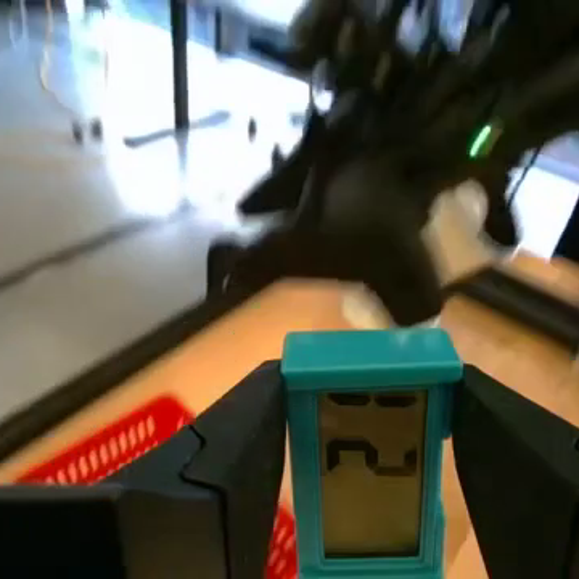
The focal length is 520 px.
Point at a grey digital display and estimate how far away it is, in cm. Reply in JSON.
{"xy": [370, 420], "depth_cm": 10.1}
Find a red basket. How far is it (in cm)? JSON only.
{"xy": [110, 449], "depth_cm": 34.1}
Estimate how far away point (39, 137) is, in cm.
261.2
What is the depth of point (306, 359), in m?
0.099
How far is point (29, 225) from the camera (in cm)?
203.1
